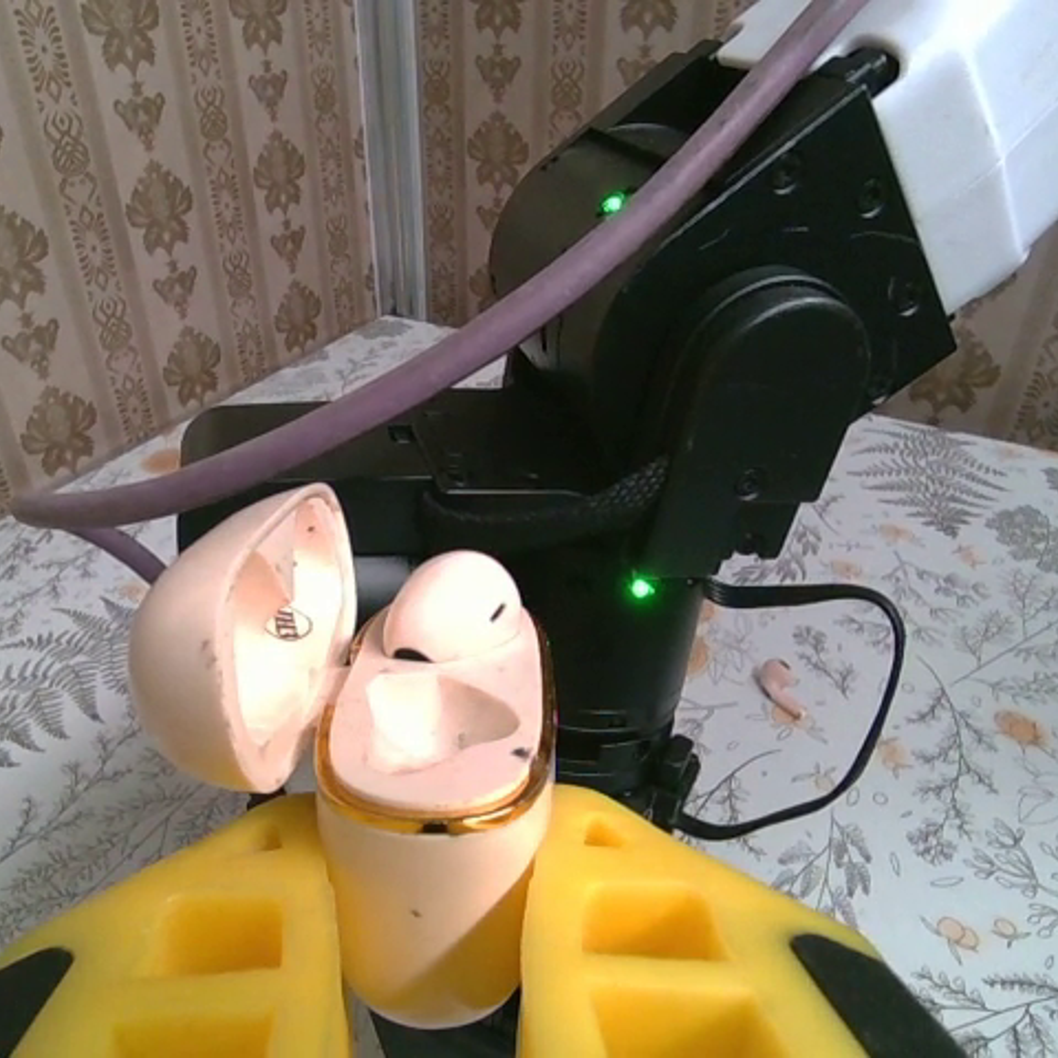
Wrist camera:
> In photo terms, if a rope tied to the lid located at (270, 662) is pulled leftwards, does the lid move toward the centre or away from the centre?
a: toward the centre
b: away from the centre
b: away from the centre
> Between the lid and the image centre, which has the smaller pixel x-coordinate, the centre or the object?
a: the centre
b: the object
b: the object
